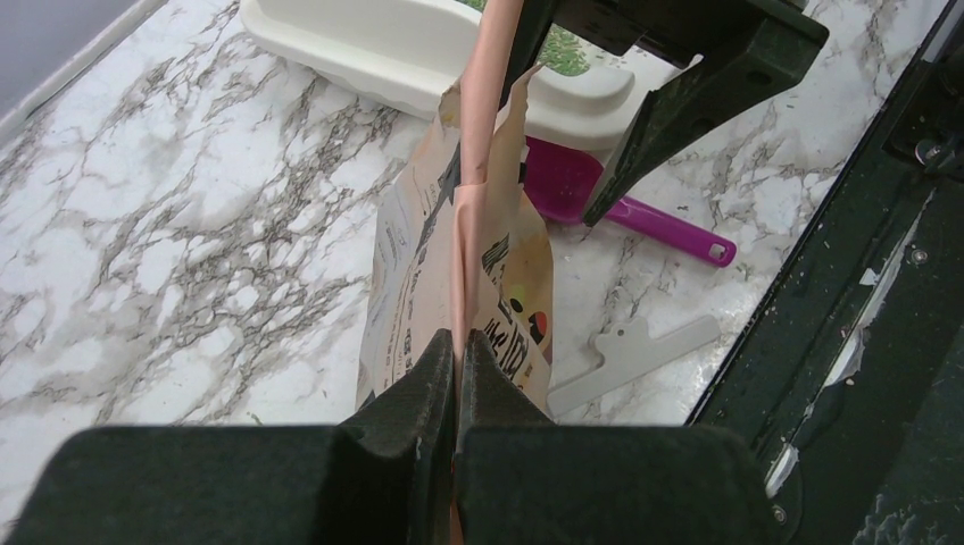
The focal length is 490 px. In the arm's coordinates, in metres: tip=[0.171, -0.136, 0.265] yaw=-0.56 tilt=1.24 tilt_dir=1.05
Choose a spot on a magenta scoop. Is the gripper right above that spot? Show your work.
Magenta scoop: at (564, 170)
Going straight down, the gripper lands at: (462, 340)
Offset right in the picture ~ 0.055 m
Offset up in the picture ~ 0.196 m
Picture right, in the arm's axes = (cos(yaw), sin(yaw)) = (cos(-0.56), sin(-0.56)) = (0.847, -0.531)
Picture up, in the arm's axes = (-sin(yaw), cos(yaw)) = (0.531, 0.847)
Move = offset right * picture right + offset up * picture up = 0.055 * (0.847, -0.531) + 0.196 * (0.531, 0.847) = (0.151, 0.137) m
Goal = tip + move = (0.171, -0.136) + (0.151, 0.137) = (0.322, 0.001) m
Distance to move = sqrt(0.151**2 + 0.137**2) = 0.204 m
Lined up (within 0.02 m)? 0.204 >= 0.02, so no
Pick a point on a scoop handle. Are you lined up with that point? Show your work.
Scoop handle: at (633, 215)
Going straight down, the gripper lands at: (462, 340)
Offset right in the picture ~ 0.108 m
Offset up in the picture ~ 0.152 m
Picture right, in the arm's axes = (cos(yaw), sin(yaw)) = (cos(-0.56), sin(-0.56)) = (0.847, -0.531)
Picture up, in the arm's axes = (-sin(yaw), cos(yaw)) = (0.531, 0.847)
Move = offset right * picture right + offset up * picture up = 0.108 * (0.847, -0.531) + 0.152 * (0.531, 0.847) = (0.172, 0.071) m
Goal = tip + move = (0.171, -0.136) + (0.172, 0.071) = (0.343, -0.065) m
Distance to move = sqrt(0.172**2 + 0.071**2) = 0.186 m
Lined up (within 0.02 m)? 0.186 >= 0.02, so no
